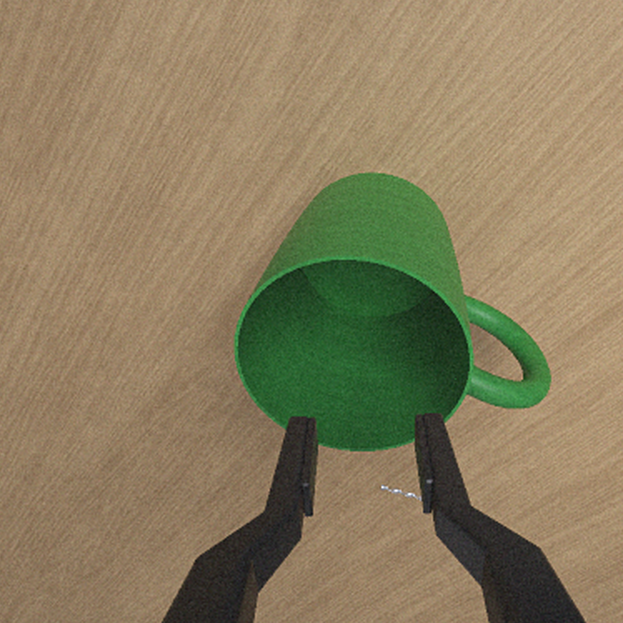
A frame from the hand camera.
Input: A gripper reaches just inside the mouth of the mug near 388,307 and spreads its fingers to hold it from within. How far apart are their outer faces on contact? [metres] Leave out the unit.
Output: 0.071
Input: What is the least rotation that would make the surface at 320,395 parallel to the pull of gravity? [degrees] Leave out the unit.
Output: 1
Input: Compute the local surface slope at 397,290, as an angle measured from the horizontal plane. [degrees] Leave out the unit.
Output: 0
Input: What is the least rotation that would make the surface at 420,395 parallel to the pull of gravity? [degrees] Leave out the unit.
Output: 1
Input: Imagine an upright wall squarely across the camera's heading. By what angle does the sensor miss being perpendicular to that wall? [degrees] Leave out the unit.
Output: 33
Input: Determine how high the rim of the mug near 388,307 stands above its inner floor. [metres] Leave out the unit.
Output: 0.082
